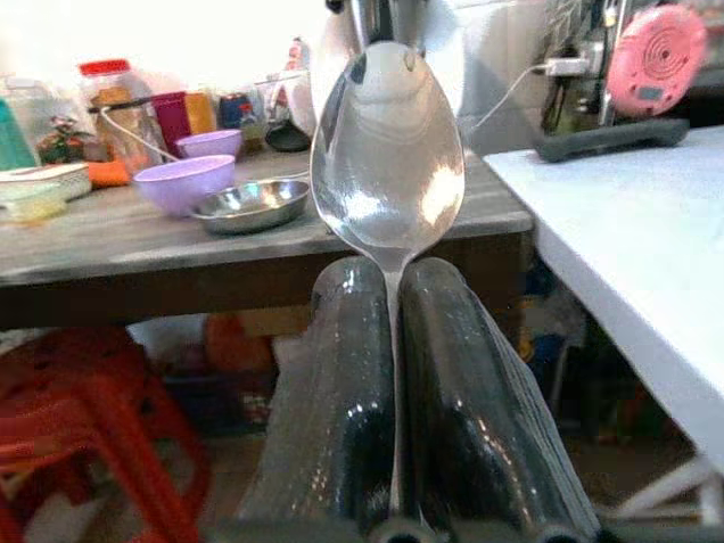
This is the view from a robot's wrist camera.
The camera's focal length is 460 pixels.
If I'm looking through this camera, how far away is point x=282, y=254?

0.475m

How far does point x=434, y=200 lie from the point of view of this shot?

0.112m

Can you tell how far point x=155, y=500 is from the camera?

0.823m

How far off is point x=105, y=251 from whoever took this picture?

0.519m

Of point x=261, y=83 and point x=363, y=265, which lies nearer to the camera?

point x=363, y=265

